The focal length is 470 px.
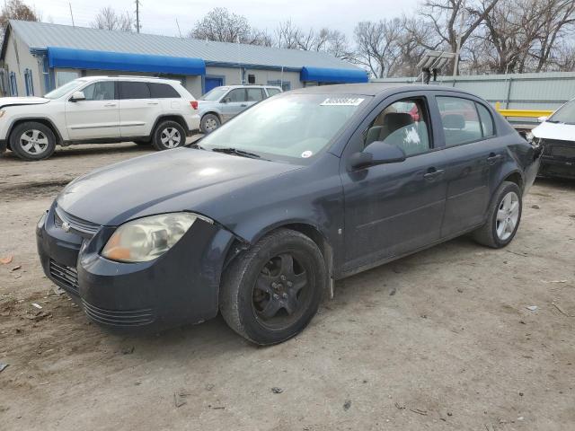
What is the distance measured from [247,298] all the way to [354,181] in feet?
3.65

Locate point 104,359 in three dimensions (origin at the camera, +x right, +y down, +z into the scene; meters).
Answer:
(-1.09, 0.86, 2.78)

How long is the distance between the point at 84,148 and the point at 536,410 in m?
12.5

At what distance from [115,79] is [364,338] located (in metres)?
9.83

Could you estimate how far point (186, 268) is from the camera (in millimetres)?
2500

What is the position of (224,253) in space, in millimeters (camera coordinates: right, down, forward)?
(-348, 210, 2570)

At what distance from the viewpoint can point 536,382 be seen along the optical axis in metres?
2.61

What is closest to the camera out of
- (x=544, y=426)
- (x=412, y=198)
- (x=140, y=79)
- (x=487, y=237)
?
(x=544, y=426)

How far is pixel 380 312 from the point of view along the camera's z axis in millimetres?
3391

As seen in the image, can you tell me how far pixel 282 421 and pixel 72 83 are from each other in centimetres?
1050

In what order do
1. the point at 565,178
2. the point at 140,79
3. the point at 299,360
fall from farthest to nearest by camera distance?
the point at 140,79, the point at 565,178, the point at 299,360

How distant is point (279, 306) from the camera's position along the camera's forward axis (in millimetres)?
2900

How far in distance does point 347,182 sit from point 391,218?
537mm

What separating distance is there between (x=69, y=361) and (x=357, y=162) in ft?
7.13

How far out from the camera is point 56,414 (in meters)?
2.31

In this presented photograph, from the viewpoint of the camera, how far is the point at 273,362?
9.04 ft

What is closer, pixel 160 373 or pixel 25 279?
pixel 160 373

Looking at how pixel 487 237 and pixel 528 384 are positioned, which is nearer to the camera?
pixel 528 384

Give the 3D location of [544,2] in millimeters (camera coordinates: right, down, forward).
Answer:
(18078, -15038, 32938)

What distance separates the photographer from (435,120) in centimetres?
394

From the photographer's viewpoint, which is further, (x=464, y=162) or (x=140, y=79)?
(x=140, y=79)

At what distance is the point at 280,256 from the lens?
2.85 m

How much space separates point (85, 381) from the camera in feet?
8.46
